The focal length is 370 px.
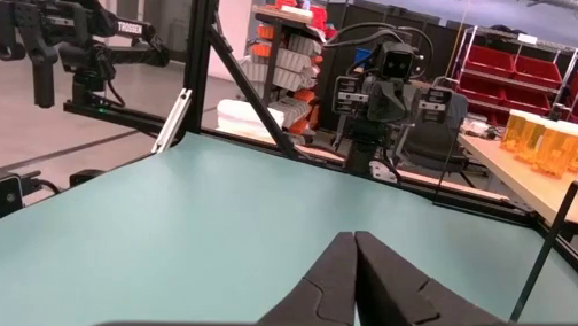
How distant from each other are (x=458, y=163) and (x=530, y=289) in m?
3.192

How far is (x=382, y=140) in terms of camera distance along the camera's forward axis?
2.426 feet

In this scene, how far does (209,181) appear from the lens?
0.595 meters

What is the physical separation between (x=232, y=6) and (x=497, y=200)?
14.771 feet

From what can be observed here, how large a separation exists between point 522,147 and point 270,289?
17.20 inches

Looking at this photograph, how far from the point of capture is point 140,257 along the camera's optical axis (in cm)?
37.8

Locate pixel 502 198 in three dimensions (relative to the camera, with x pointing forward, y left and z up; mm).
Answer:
(764, -466, -76)

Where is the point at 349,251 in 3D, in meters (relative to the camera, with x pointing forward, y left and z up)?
(0.087, -0.015, -0.021)

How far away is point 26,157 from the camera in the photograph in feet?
7.900

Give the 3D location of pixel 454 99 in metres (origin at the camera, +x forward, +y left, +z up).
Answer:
(2.869, -1.324, 0.507)

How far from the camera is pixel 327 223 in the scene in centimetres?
53.4

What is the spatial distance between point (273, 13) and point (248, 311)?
2.590m

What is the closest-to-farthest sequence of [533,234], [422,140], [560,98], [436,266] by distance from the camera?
[436,266] → [533,234] → [422,140] → [560,98]

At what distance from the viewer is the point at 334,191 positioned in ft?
2.172

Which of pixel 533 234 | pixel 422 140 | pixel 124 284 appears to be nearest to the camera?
pixel 124 284

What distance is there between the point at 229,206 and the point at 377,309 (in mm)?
467

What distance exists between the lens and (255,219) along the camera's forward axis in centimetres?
50.4

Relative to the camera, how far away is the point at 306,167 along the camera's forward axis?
0.768 metres

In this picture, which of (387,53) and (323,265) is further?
(387,53)

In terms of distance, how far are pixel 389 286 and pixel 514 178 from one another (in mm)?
416

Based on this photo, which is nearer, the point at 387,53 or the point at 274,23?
the point at 387,53

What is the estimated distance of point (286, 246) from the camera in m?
0.451

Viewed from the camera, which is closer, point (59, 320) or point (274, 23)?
point (59, 320)
